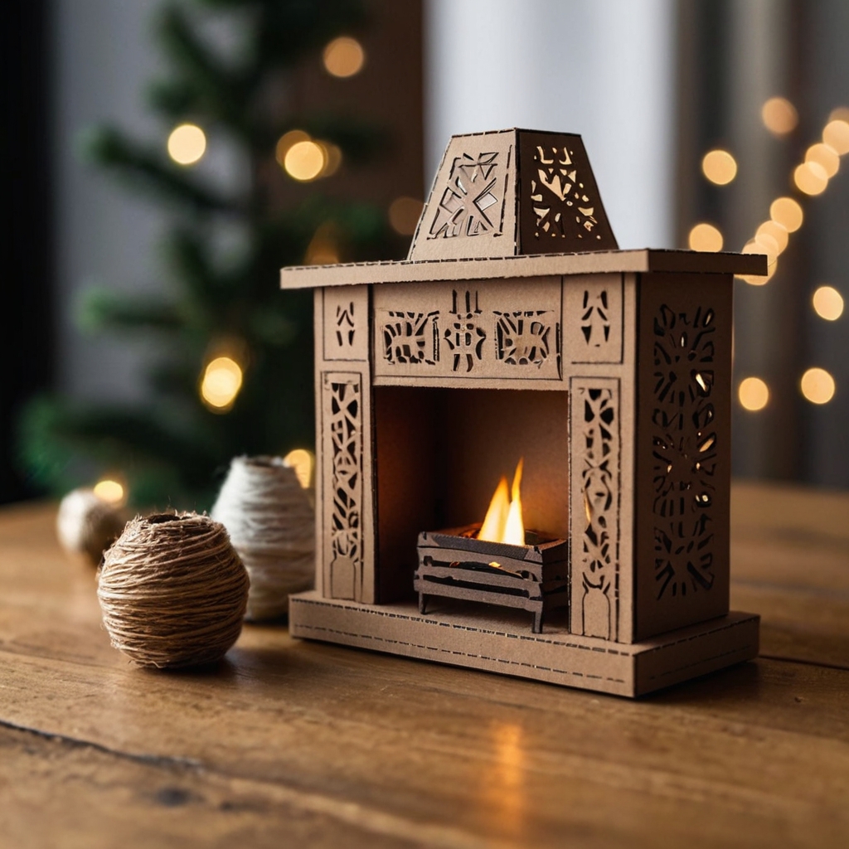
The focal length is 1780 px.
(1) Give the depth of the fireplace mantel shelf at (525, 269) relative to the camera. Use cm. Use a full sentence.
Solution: The depth of the fireplace mantel shelf at (525, 269) is 76.4 cm.
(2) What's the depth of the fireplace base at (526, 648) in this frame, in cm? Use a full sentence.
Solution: The depth of the fireplace base at (526, 648) is 77.9 cm.
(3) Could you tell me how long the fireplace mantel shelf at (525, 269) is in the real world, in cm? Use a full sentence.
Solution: Tip to tip, the fireplace mantel shelf at (525, 269) measures about 21.2 cm.
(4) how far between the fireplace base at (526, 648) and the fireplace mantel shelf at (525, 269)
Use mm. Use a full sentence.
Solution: In the real scene, the fireplace base at (526, 648) and the fireplace mantel shelf at (525, 269) are separated by 166 mm, point to point.
